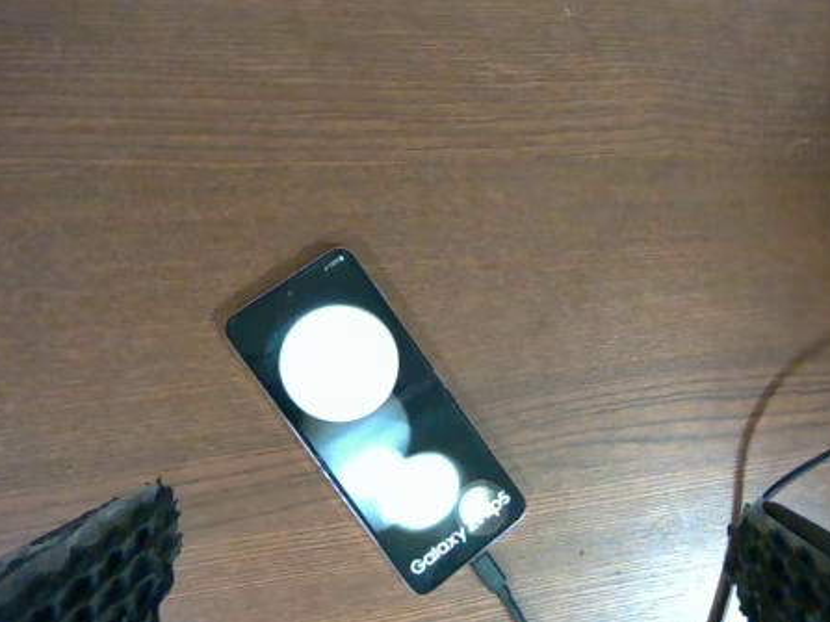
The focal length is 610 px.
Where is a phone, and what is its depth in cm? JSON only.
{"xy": [320, 336], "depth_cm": 28.9}
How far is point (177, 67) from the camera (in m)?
0.29
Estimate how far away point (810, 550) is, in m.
0.08
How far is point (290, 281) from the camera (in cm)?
28.8
